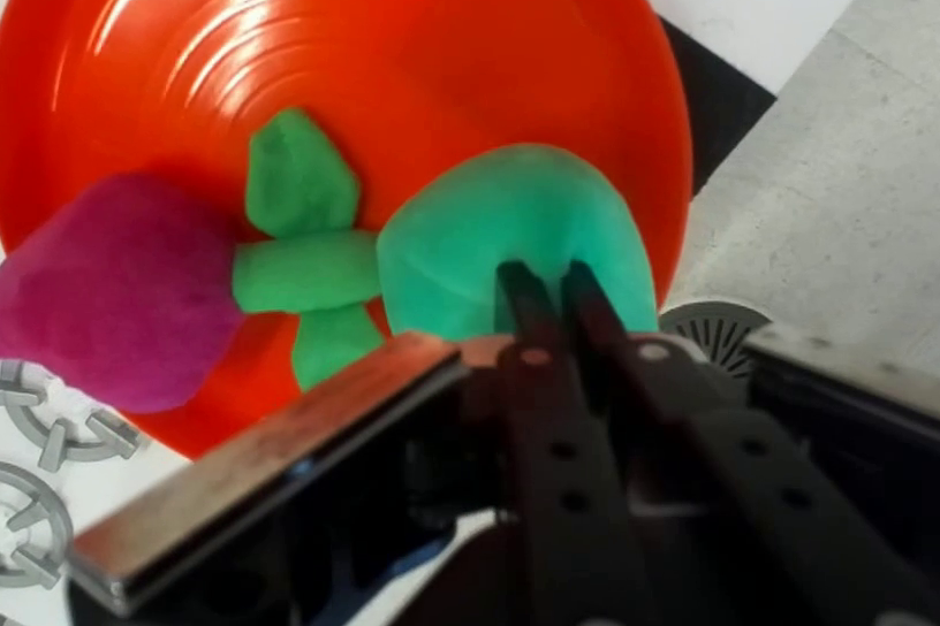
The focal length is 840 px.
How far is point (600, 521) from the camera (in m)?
0.086
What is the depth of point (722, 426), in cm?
10.3
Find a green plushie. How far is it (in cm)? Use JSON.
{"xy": [525, 204], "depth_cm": 16.9}
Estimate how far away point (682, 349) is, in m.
0.132
